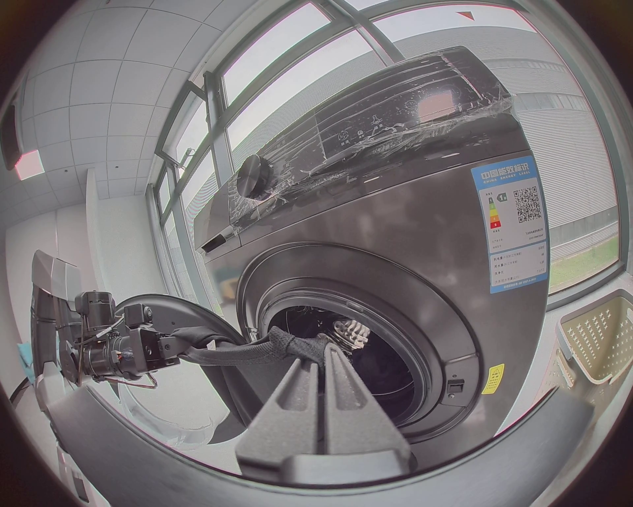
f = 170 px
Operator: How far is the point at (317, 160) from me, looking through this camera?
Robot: Roughly 16.6 centimeters.
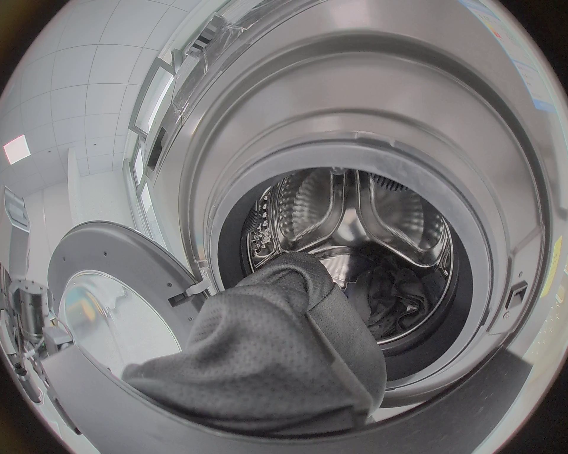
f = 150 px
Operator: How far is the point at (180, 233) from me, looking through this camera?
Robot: Roughly 24.5 centimeters.
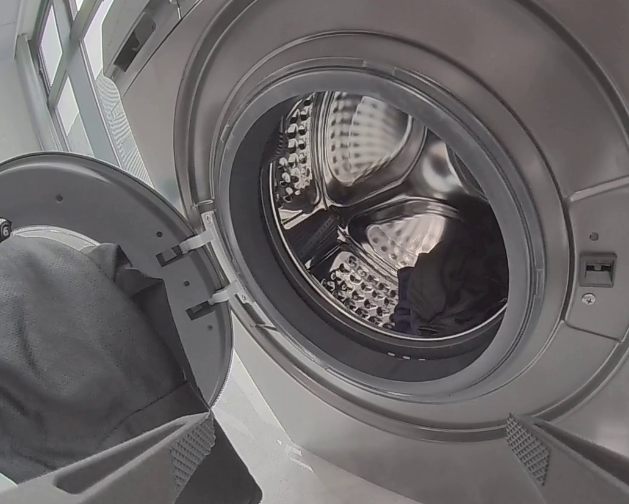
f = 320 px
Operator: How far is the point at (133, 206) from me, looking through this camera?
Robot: Roughly 34.3 centimeters.
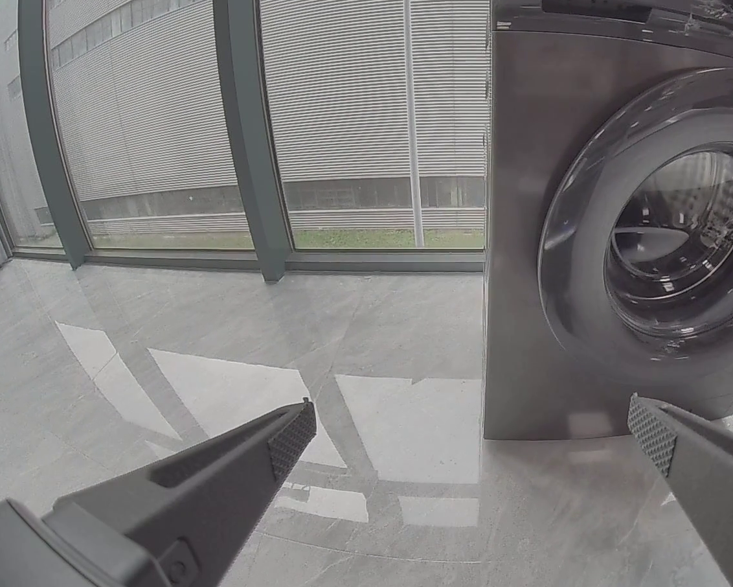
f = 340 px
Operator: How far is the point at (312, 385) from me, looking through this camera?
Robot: Roughly 87.9 centimeters.
